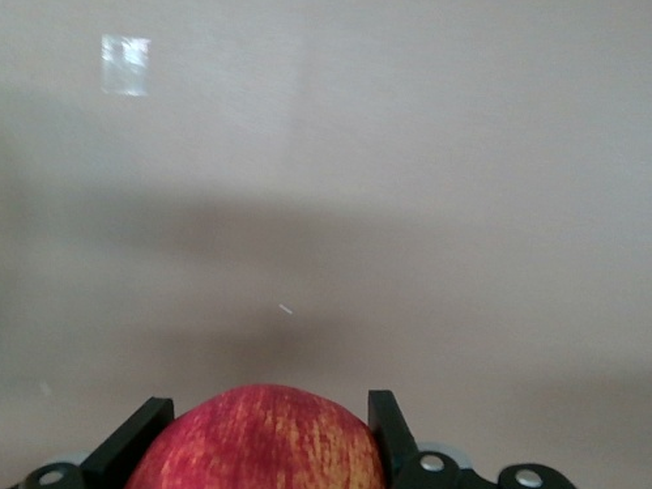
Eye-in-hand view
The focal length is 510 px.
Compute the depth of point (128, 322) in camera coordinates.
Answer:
Point (128, 322) sits about 28.9 cm away.
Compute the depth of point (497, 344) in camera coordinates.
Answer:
Point (497, 344) sits about 32.0 cm away.
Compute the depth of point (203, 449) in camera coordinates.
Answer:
Point (203, 449) sits about 11.5 cm away.
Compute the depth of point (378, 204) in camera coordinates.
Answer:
Point (378, 204) sits about 29.1 cm away.
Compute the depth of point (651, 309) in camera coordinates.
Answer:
Point (651, 309) sits about 32.7 cm away.
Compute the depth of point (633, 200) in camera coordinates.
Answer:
Point (633, 200) sits about 30.9 cm away.
